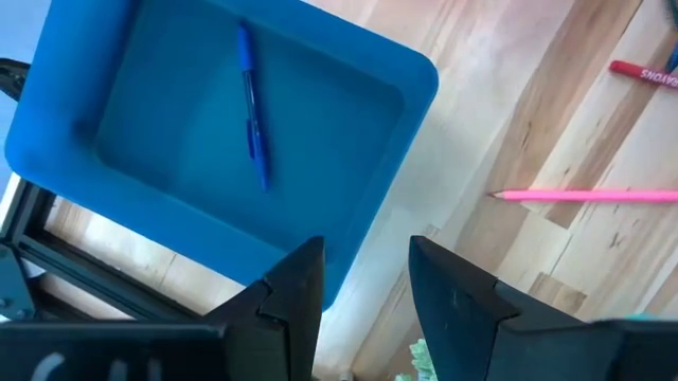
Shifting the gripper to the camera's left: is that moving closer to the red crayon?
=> No
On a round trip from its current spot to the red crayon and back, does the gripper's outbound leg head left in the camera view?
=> No
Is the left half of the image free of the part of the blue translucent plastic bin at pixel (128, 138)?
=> No
